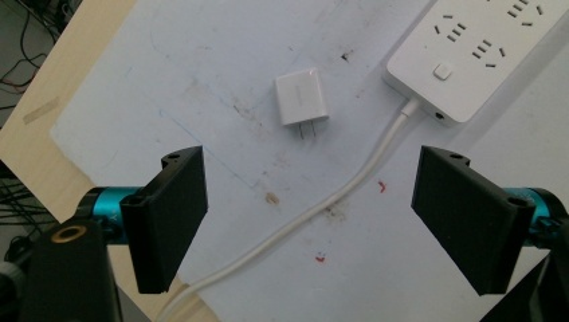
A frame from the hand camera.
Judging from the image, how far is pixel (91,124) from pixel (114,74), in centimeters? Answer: 6.8cm
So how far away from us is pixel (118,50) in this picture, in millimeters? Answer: 353mm
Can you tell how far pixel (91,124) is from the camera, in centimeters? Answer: 35.8cm
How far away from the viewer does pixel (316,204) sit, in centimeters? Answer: 29.8cm
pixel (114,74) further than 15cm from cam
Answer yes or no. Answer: yes
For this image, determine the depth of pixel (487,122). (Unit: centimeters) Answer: 26.8cm
